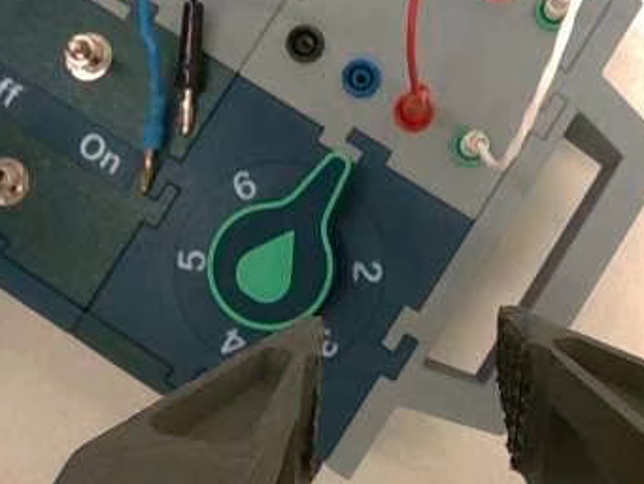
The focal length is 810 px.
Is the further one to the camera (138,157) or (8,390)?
(8,390)

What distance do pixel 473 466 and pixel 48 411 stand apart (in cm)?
19.6

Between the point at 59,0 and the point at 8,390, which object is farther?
the point at 8,390

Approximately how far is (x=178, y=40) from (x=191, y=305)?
0.095 meters

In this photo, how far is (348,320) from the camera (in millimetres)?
283

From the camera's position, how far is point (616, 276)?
1.181ft

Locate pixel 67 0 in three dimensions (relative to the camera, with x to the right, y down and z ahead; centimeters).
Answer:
(-9.3, -8.8, 29.4)

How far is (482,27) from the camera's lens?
0.921ft

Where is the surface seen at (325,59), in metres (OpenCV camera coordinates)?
(0.002, -0.066, 0.285)

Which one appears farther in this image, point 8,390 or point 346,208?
point 8,390

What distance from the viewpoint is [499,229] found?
28.0 centimetres

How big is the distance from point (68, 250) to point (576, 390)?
22.7 centimetres

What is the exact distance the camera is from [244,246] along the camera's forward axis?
0.266m

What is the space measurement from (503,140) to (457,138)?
16 mm

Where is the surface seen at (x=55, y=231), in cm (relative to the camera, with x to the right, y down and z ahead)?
(-9.5, -0.4, 29.3)

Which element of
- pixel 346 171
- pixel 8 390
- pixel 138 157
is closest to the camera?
pixel 346 171

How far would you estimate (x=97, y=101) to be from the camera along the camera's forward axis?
292 mm

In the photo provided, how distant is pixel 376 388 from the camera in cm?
28.3

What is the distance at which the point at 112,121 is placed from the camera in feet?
0.957

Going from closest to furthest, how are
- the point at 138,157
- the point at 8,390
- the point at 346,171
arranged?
the point at 346,171 < the point at 138,157 < the point at 8,390

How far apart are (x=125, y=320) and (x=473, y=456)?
0.562 feet

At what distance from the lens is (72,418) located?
382mm
